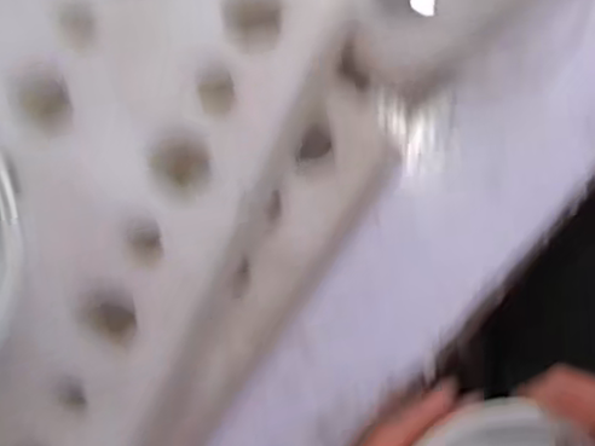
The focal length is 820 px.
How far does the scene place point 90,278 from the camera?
0.365m

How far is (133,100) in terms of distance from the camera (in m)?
0.372

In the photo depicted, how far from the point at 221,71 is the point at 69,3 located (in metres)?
0.065

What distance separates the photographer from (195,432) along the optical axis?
399mm

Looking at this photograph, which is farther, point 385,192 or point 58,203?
point 385,192

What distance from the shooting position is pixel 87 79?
1.227 feet

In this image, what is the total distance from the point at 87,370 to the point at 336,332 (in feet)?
0.368

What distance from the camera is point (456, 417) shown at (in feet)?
1.243

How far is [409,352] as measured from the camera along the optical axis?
40.6cm

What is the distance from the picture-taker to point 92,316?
1.199 feet

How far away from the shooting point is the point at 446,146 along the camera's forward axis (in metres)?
0.406

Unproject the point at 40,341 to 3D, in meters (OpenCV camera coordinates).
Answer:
(-0.093, 0.047, 0.358)

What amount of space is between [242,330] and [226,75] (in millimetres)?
113

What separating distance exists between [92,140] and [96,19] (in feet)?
0.162

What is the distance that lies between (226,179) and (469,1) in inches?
5.17

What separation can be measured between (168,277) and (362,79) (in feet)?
0.412

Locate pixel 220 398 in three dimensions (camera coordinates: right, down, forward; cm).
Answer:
(-3.2, 8.2, 40.2)

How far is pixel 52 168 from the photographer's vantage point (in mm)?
370

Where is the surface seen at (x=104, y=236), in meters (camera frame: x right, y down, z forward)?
(-0.071, 0.006, 0.364)
